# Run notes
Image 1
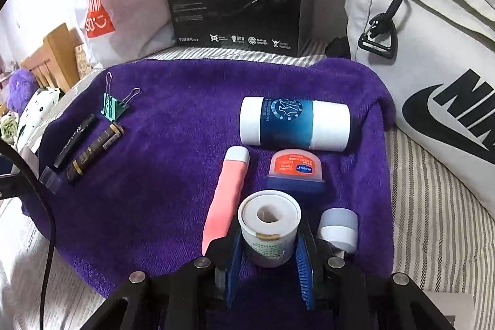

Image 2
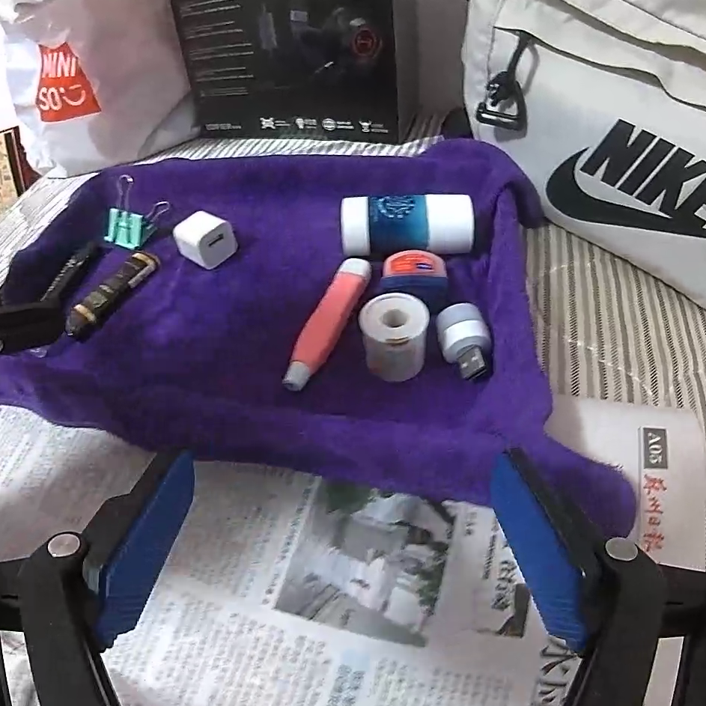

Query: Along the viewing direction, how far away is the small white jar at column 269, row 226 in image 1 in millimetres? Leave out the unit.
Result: 96
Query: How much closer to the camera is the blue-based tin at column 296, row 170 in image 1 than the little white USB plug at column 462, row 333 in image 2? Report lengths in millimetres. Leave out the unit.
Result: 77
